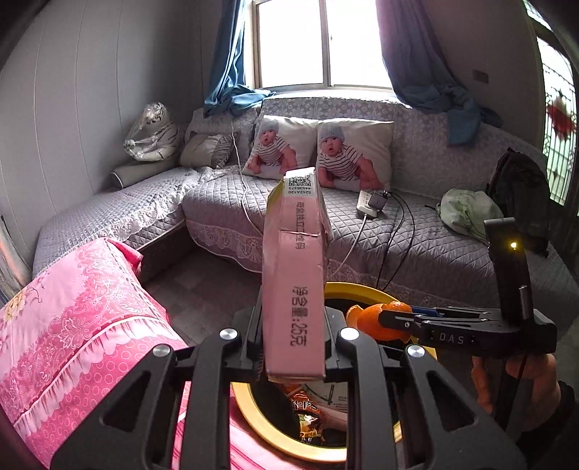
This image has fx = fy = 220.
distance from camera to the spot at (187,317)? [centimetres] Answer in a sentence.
The depth of the spot at (187,317) is 90.3 centimeters.
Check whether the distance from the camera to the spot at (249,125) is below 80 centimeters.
no
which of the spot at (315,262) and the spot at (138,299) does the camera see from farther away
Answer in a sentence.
Checking the spot at (315,262) against the spot at (138,299), the farther from the camera turns out to be the spot at (138,299).
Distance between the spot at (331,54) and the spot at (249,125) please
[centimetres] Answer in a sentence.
Measured in 3D, the distance from the spot at (331,54) to the spot at (249,125) is 90.1 centimeters.
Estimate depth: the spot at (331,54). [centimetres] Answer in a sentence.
The spot at (331,54) appears at a camera distance of 130.0 centimeters.
